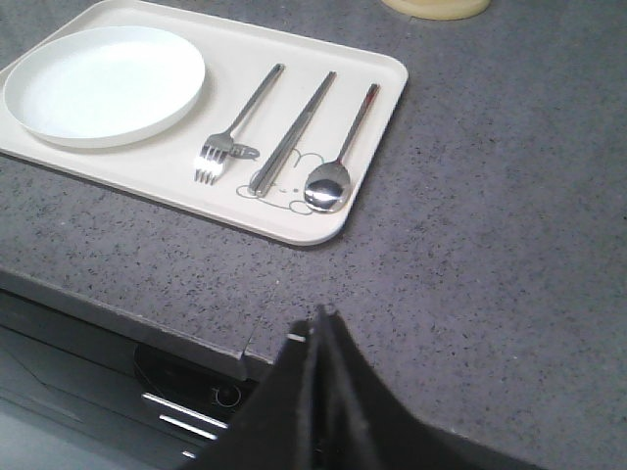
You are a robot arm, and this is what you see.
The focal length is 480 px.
How far away from the viewer does the cream tray at pixel column 148, row 171 sit?
A. 12 cm
B. 41 cm
C. 22 cm
D. 7 cm
B
Taking 21 cm as the threshold, is the white plate at pixel column 103, row 82 beyond it from the camera?
A. No
B. Yes
B
Say which is more distant from the camera: the spot at column 137, row 43 or the spot at column 260, row 128.
A. the spot at column 260, row 128
B. the spot at column 137, row 43
B
